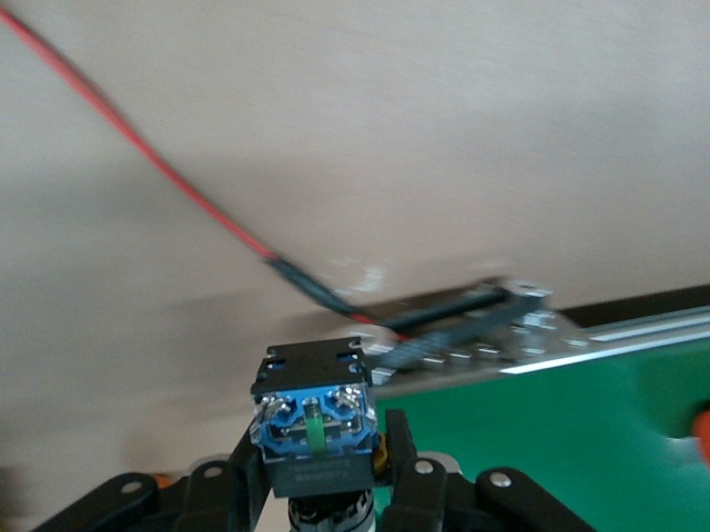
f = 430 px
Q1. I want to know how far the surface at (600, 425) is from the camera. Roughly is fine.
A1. approx. 9 in

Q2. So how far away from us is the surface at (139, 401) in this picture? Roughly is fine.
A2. approx. 10 in

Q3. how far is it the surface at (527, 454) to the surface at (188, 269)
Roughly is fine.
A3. approx. 8 in

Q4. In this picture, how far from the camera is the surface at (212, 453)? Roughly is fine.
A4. approx. 11 in

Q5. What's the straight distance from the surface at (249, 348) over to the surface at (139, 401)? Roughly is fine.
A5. approx. 3 in

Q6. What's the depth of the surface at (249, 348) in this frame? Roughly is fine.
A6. approx. 10 in

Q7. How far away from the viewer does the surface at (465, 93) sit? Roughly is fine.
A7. approx. 9 in

